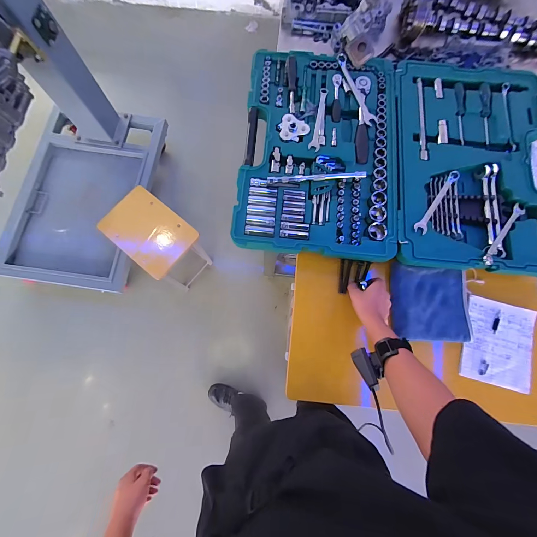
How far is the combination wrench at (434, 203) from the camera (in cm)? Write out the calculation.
Opposite edges: (457, 171), (416, 231)
Actual size across the line of sight: about 17.2 cm
Apparent size = sqrt((457 - 416)^2 + (231 - 171)^2) = 73 px
Focal length: about 270 px
Depth = focal length * actual size / apparent size = 270 * 17.2 / 73 = 63.6 cm
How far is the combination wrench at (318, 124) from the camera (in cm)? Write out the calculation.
Opposite edges: (327, 91), (315, 151)
Actual size across the line of sight: about 15.1 cm
Apparent size = sqrt((327 - 315)^2 + (151 - 91)^2) = 61 px
Depth = focal length * actual size / apparent size = 270 * 15.1 / 61 = 66.8 cm
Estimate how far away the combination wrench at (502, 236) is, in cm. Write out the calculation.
Opposite edges: (520, 207), (484, 264)
Actual size across the line of sight: about 15.4 cm
Apparent size = sqrt((520 - 484)^2 + (264 - 207)^2) = 67 px
Depth = focal length * actual size / apparent size = 270 * 15.4 / 67 = 62.1 cm
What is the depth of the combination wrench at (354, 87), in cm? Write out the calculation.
Opposite edges: (337, 57), (371, 123)
Actual size across the line of sight: about 19.2 cm
Apparent size = sqrt((371 - 337)^2 + (123 - 57)^2) = 74 px
Depth = focal length * actual size / apparent size = 270 * 19.2 / 74 = 70.1 cm
